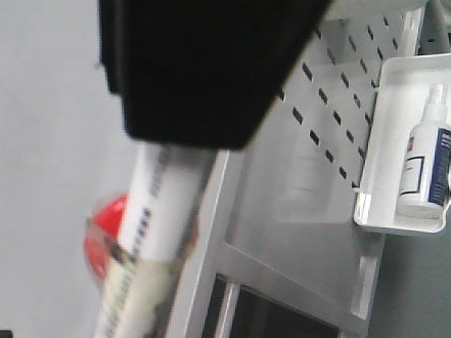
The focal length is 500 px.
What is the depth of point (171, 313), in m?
0.289
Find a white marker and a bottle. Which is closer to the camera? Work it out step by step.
White marker: pixel (171, 173), depth ≈ 9.1 cm
Bottle: pixel (431, 145), depth ≈ 49.5 cm
Compare the depths: 9.1 < 49.5
Answer: white marker
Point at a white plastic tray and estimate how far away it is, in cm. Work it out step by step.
Pixel: (408, 77)
Endpoints: (399, 234), (426, 57)
Span in the image = √((426 − 399)² + (234 − 57)²) = 179 px
True span ≈ 19.5 cm
Depth = focal length × true span / span in the image = 500 × 19.5 / 179 = 54.5 cm
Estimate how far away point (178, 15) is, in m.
0.068
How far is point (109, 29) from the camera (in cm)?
8.3
